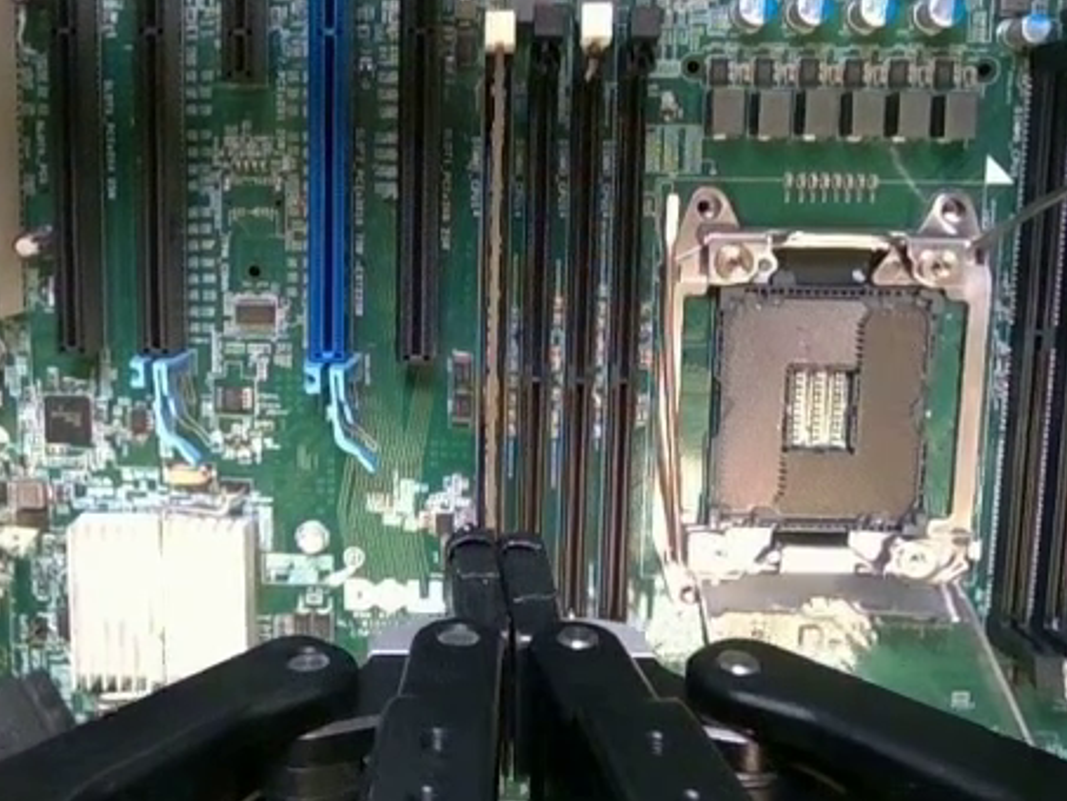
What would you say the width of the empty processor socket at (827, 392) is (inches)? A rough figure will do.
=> Around 2 inches.
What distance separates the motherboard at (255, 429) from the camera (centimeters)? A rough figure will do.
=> Around 23 centimeters.
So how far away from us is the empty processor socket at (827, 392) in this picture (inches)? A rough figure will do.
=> Around 9 inches.
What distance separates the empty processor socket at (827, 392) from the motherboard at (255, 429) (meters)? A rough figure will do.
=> Around 0.14 meters.
